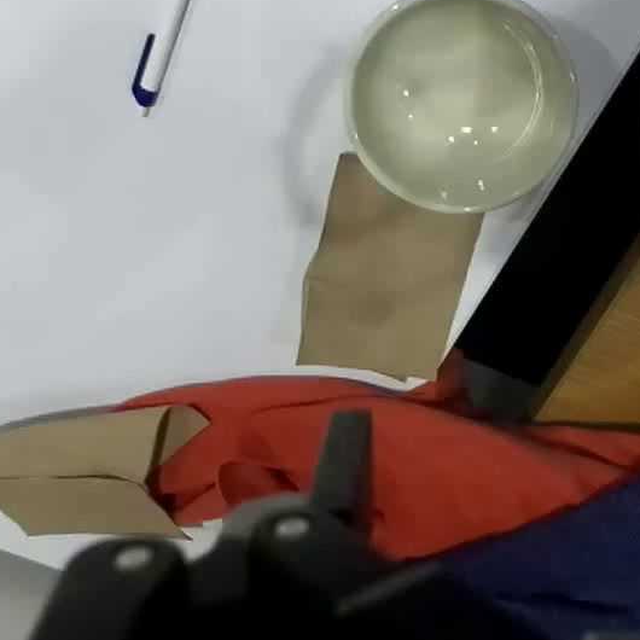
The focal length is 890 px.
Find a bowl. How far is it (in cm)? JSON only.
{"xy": [464, 87], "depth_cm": 54.7}
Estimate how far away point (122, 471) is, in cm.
66.5
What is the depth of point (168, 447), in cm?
68.9
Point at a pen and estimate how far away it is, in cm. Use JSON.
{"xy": [163, 39], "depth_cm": 53.8}
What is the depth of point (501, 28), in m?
0.519
